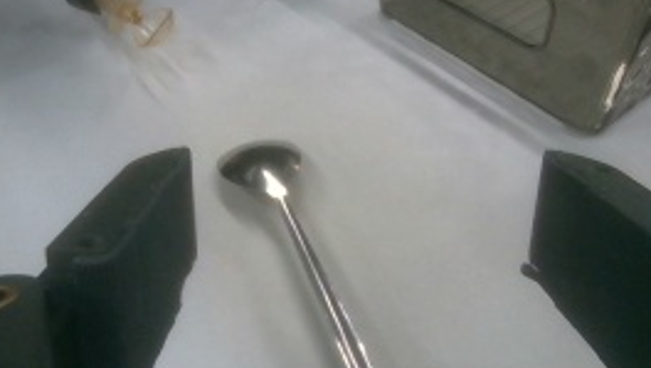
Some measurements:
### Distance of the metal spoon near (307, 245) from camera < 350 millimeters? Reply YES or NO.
YES

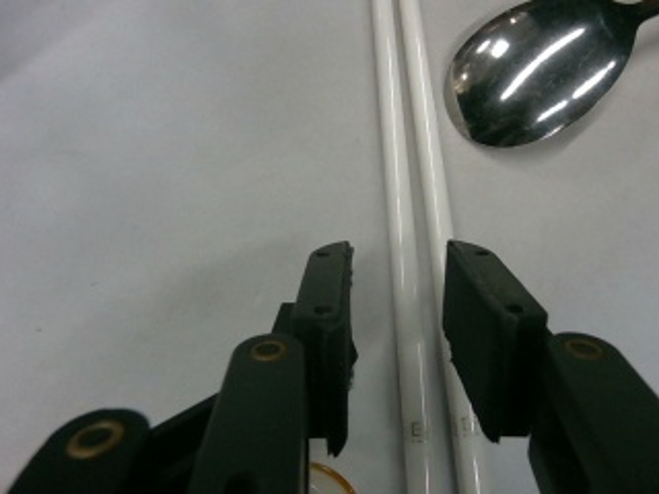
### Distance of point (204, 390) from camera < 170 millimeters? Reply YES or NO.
YES

